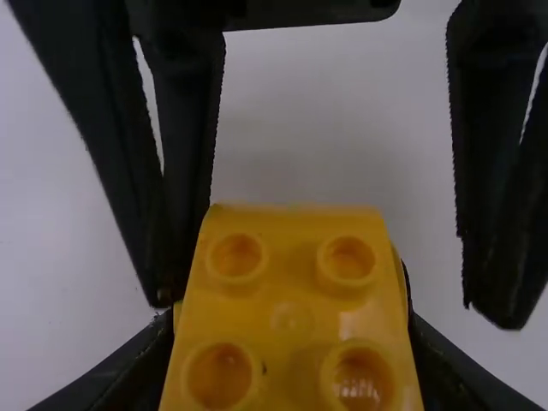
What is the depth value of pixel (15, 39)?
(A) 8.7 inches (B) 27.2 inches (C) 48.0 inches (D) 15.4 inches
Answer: (A) 8.7 inches
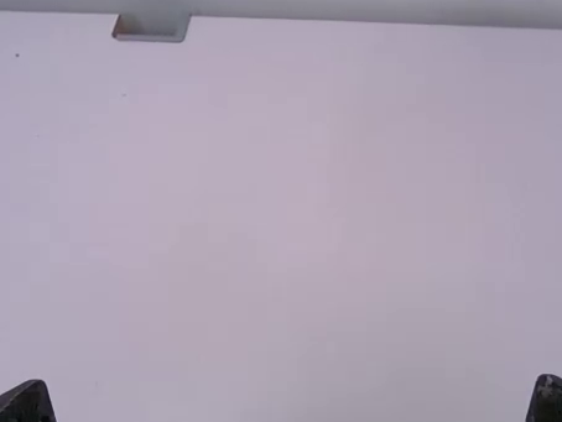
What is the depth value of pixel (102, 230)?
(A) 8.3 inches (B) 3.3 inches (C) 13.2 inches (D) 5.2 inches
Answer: (C) 13.2 inches
